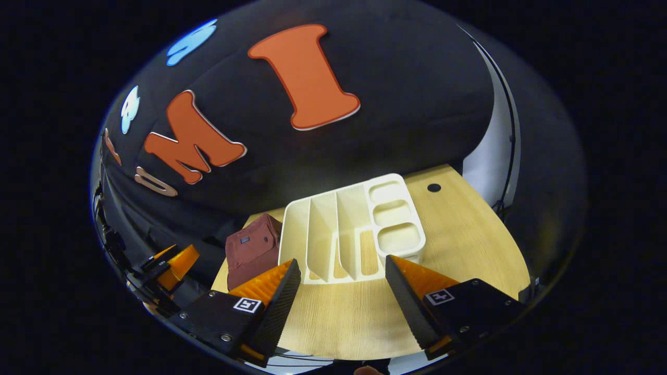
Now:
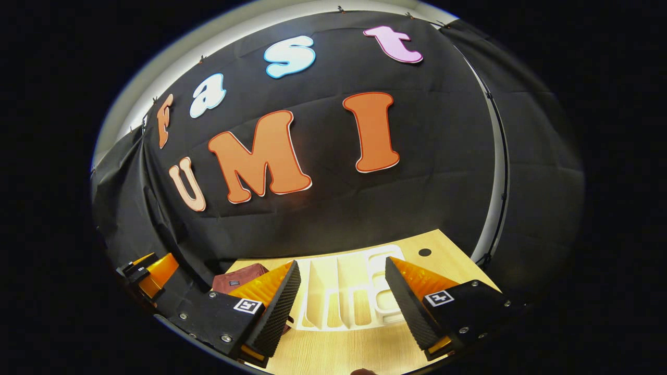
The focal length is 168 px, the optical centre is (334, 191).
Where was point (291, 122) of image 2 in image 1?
[194, 99]
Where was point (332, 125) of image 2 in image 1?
[239, 82]
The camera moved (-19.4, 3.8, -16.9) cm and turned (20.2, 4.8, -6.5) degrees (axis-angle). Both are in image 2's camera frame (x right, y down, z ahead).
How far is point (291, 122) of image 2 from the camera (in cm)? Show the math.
Same point in image 1: (194, 99)
Lens distortion: too large to triangulate
Estimated depth ≈ 45.7 cm
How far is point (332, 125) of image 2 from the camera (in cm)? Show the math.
Same point in image 1: (239, 82)
Lens distortion: too large to triangulate
Estimated depth ≈ 47.6 cm
